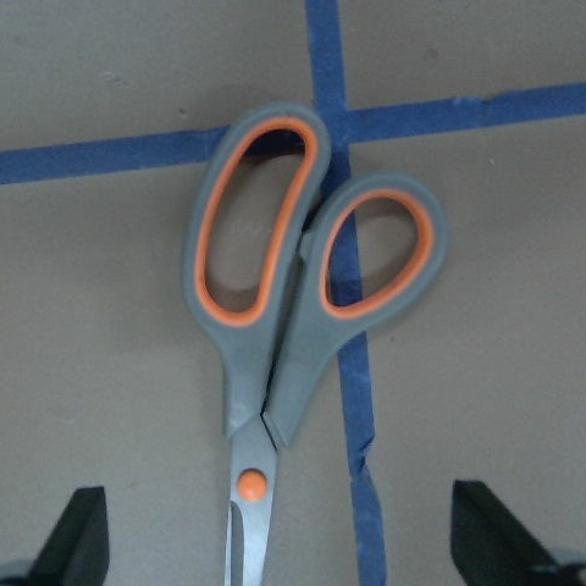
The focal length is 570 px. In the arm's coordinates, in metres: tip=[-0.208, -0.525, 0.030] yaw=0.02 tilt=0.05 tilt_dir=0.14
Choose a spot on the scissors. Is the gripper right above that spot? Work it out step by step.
Scissors: pixel (275, 348)
Where the gripper would land: (265, 459)
Error right in the image ≈ 0.004 m
Error up in the image ≈ 0.037 m
Image right, in the arm's axes = (cos(yaw), sin(yaw)) = (cos(0.02), sin(0.02)) = (1.000, 0.020)
Image up, in the arm's axes = (-sin(yaw), cos(yaw)) = (-0.020, 1.000)
Move = error right × image right + error up × image up = 0.004 × (1.000, 0.020) + 0.037 × (-0.020, 1.000) = (0.003, 0.037) m
Target = tip + move = (-0.208, -0.525) + (0.003, 0.037) = (-0.205, -0.488) m
Distance to move = √(0.003² + 0.037²) = 0.037 m
Lined up (within 0.02 m)? 0.037 ≥ 0.02, so no
